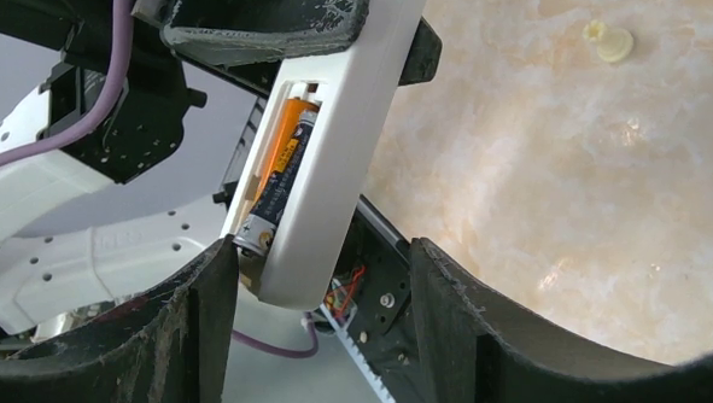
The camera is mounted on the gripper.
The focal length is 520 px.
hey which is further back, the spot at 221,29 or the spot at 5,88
spot at 5,88
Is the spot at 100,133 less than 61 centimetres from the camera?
Yes
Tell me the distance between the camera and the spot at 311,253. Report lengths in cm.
14
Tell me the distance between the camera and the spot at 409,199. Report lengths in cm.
51
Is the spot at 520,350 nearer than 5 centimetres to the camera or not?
No
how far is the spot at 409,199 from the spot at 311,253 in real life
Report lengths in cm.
37
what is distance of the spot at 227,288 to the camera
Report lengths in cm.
13
